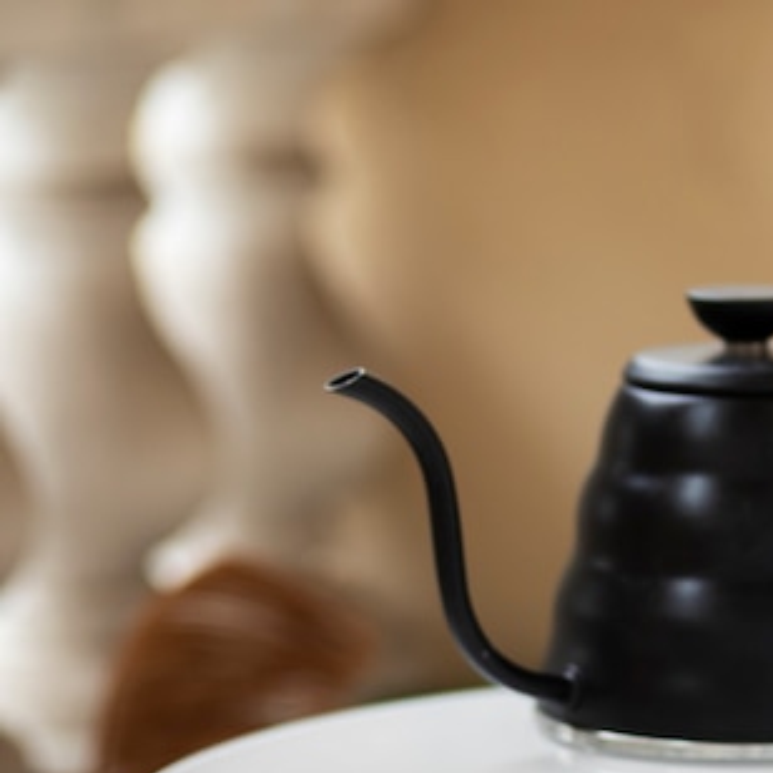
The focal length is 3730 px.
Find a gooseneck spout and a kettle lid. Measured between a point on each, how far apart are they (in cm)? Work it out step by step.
Gooseneck spout: pixel (447, 538), depth ≈ 136.5 cm
Kettle lid: pixel (746, 350), depth ≈ 138.4 cm
Gap across the image ≈ 12.9 cm
Depth gap = 138.4 − 136.5 = 1.9 cm
Distance = √(gap across the image² + depth gap²) = √(12.9² + 1.9²) = 13.0 cm
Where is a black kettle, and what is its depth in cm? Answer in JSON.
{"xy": [709, 533], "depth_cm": 134.8}
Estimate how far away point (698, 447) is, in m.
1.353
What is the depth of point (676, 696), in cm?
134.6
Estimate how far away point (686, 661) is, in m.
1.341
